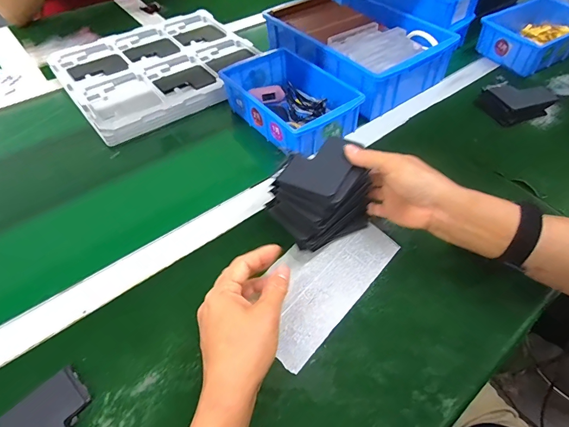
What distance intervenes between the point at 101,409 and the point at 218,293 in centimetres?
14.8

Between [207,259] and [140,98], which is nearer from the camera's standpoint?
[207,259]

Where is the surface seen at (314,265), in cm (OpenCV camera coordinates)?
(3.5, 5.9, 40.1)

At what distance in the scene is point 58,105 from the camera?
1.995 feet

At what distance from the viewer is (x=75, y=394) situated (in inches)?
13.00

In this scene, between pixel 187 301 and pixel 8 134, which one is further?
pixel 8 134

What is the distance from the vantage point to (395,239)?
0.42 meters

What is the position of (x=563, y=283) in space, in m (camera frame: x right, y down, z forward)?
(0.266, 0.067, 0.314)

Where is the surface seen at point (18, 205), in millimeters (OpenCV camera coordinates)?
(-335, -10, 490)

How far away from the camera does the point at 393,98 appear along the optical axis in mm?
566

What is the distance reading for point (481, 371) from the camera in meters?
0.31

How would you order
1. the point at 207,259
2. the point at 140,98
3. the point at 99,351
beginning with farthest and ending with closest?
the point at 140,98
the point at 207,259
the point at 99,351

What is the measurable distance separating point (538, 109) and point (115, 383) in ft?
2.29

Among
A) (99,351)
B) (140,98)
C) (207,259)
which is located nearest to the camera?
(99,351)

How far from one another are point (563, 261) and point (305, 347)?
10.00 inches

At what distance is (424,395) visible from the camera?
0.30 meters

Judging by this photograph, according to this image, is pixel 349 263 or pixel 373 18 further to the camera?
pixel 373 18

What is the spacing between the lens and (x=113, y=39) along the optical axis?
0.71 m

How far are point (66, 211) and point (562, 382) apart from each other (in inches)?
48.49

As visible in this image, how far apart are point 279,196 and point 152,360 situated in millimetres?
199

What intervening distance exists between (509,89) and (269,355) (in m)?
0.59

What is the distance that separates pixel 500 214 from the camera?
0.31 m

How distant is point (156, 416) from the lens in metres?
0.32
